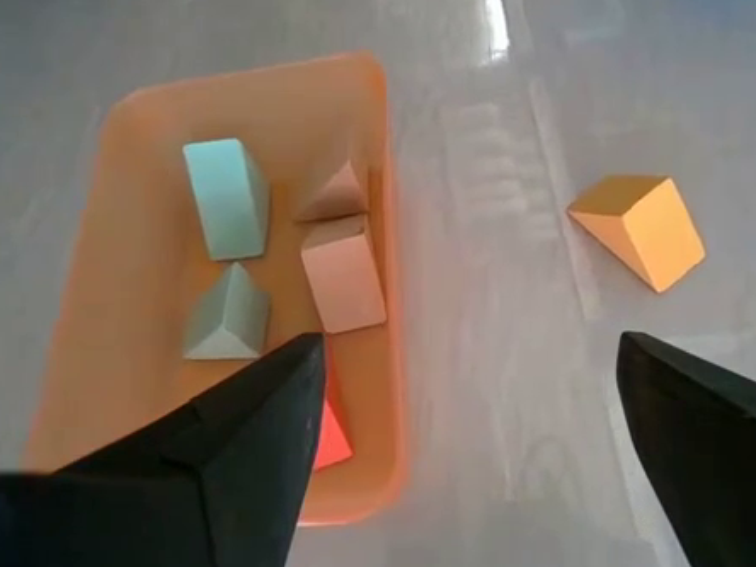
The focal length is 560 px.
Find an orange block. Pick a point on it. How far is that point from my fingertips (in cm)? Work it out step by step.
Where the fingertips would meet: at (464, 367), depth ~ 10.9 cm
Orange block: at (644, 229), depth ~ 23.1 cm
Ahead = object depth - fingertip depth = 23.1 - 10.9 = 12.2 cm
Right of the fingertips ~ 8.7 cm
Down from the fingertips ~ -3.7 cm
Distance = sqrt(ahead**2 + right**2 + down**2) = sqrt(12.2**2 + 8.7**2 + (-3.7)**2) = 15.4 cm
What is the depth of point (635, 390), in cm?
9.8
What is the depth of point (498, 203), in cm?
27.5
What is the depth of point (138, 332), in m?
0.242
